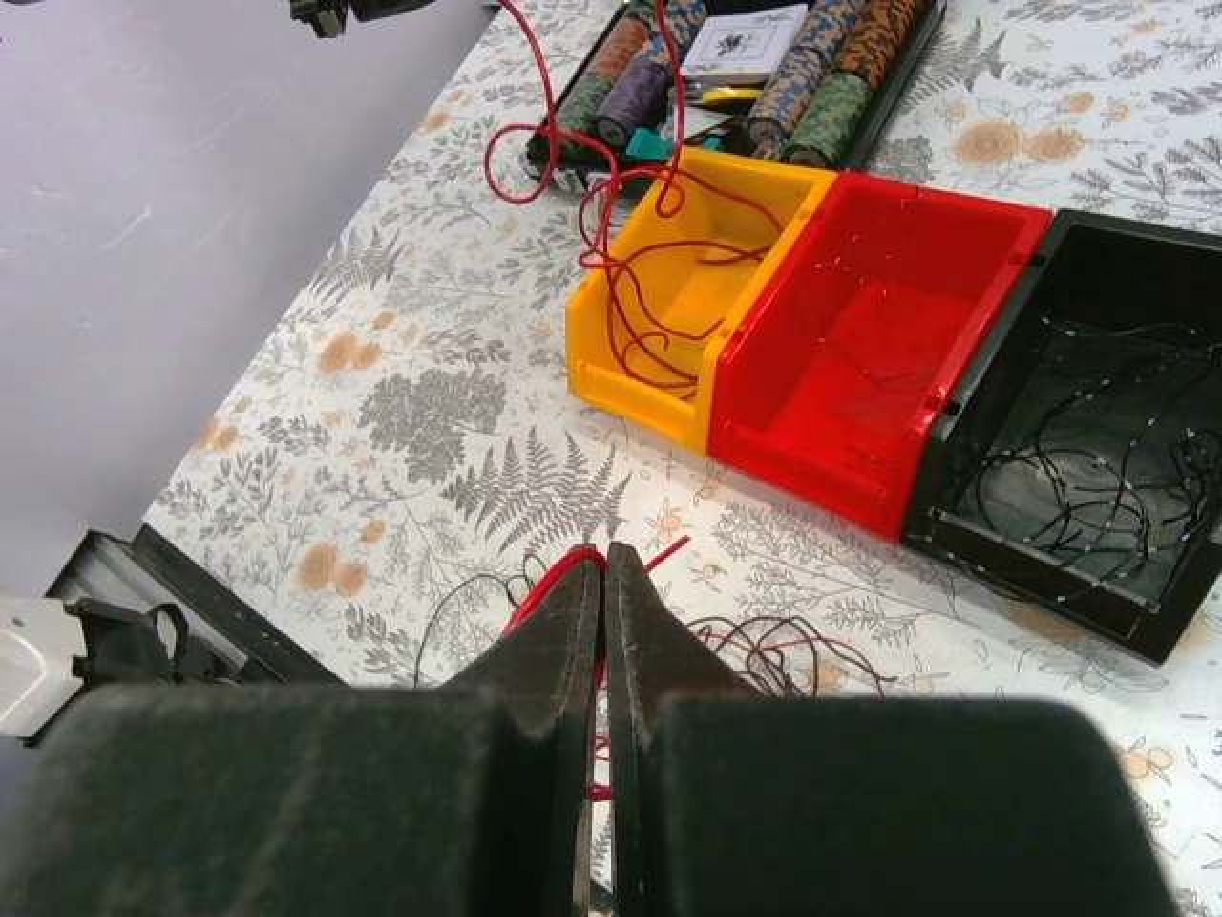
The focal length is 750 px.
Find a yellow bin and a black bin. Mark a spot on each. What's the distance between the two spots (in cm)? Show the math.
Yellow bin: at (684, 295), depth ≈ 55.0 cm
Black bin: at (1104, 444), depth ≈ 38.2 cm
Gap in the image plane ≈ 23.1 cm
Depth gap = 55.0 − 38.2 = 16.8 cm
Distance = √(gap in the image plane² + depth gap²) = √(23.1² + 16.8²) = 28.6 cm
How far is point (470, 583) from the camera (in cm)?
52.0
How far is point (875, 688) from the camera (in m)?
0.382
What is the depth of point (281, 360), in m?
0.743
